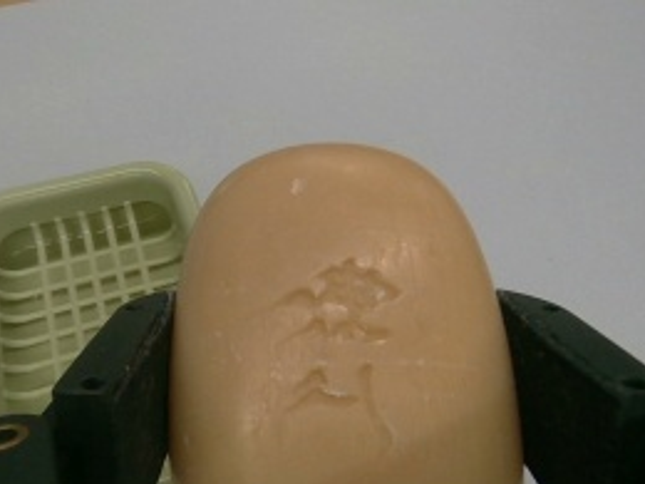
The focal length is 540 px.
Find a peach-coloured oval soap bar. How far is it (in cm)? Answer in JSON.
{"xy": [346, 430], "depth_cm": 7.2}
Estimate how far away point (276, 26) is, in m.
0.306
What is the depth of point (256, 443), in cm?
7.3
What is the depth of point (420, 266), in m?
0.081
